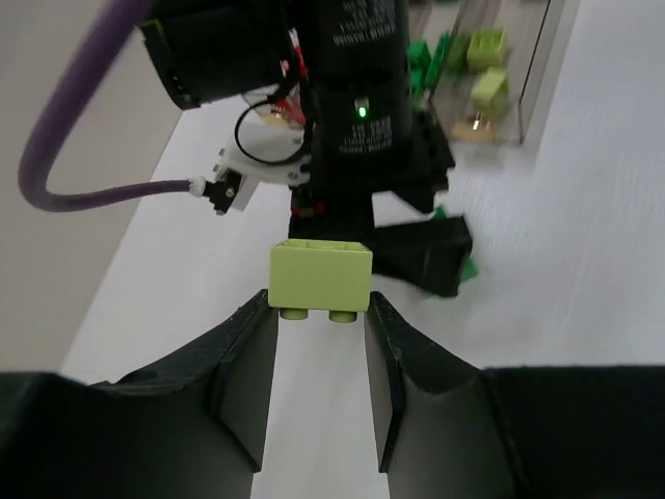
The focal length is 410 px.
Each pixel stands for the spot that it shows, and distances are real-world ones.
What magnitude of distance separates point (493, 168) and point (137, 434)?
0.39 meters

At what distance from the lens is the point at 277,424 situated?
39.0 cm

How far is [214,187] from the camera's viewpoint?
0.859ft

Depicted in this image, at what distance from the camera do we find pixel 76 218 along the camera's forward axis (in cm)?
54.4

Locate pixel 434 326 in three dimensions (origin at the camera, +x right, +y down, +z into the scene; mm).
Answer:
(87, 63, 357)

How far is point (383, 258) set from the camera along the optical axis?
24.3 cm

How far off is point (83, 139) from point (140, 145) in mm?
82

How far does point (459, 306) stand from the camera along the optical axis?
0.35 metres

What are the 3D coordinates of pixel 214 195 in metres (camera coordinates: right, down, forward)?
(-0.079, -0.039, 0.265)

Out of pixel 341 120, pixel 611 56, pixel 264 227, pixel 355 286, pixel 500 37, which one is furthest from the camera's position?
pixel 264 227

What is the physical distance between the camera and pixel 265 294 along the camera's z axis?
0.456 ft

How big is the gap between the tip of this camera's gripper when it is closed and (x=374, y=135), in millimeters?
108

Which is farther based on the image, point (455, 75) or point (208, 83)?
point (455, 75)

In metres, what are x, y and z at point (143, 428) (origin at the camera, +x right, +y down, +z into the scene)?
(-0.024, 0.021, 0.050)

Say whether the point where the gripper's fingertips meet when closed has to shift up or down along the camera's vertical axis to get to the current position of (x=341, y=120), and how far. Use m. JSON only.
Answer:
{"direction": "up", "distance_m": 0.087}

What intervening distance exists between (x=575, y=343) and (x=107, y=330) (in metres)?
0.55

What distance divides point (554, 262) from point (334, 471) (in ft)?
0.85

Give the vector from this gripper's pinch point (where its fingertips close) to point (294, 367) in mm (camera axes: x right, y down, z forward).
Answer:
(-35, 95, 255)

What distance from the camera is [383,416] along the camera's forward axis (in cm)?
8.9

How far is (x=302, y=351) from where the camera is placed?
1.332ft

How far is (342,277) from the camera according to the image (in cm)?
12.5

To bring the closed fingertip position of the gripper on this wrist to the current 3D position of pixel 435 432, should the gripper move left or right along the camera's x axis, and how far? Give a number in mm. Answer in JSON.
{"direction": "right", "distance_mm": 19}

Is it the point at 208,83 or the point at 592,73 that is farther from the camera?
the point at 592,73

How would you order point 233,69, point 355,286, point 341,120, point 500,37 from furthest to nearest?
point 500,37 → point 341,120 → point 233,69 → point 355,286

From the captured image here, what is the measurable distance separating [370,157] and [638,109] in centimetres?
27.8

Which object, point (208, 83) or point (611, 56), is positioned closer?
point (208, 83)

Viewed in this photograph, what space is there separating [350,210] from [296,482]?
26.8cm
